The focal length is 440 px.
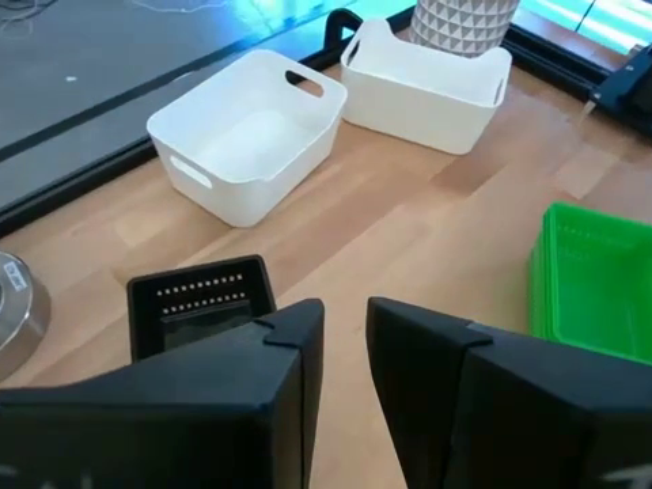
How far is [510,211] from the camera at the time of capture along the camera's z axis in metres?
0.525

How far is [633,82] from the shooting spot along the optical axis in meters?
0.640

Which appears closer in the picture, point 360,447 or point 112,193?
point 360,447

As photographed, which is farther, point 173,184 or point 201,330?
point 173,184

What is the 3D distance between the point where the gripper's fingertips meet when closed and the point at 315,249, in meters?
0.358

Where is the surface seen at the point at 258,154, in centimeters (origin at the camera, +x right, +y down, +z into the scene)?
(-8.2, -10.9, 52.9)

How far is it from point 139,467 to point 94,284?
43.8 cm

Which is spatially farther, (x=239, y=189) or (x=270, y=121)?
(x=270, y=121)

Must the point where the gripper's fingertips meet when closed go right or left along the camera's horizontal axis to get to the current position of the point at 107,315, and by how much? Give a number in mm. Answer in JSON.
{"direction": "left", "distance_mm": 210}

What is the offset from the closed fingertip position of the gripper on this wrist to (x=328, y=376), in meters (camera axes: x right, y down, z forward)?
(-0.003, 0.098, 0.282)

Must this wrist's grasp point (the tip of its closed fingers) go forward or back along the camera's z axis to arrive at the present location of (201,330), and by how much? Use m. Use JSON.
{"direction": "forward", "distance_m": 0.279}

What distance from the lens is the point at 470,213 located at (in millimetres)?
518

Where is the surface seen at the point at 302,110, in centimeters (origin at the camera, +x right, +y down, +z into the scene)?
(-3.0, -16.6, 54.5)

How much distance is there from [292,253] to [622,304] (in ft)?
1.101

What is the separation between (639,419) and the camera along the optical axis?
38 mm

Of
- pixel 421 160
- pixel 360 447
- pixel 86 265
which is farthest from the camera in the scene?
pixel 421 160

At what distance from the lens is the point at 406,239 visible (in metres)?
0.486

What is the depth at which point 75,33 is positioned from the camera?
6.478ft

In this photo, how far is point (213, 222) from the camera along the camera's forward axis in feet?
1.551

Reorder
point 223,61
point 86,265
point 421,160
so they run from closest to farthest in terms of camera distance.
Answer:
1. point 86,265
2. point 421,160
3. point 223,61

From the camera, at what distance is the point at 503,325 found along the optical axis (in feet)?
1.438

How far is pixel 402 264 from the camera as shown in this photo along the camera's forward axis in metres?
0.468

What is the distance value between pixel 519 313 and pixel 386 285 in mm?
135

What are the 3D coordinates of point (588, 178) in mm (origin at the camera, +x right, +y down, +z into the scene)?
(331, -83, 572)

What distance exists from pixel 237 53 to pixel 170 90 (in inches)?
15.15

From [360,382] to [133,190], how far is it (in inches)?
12.65

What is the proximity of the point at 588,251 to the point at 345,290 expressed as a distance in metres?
0.256
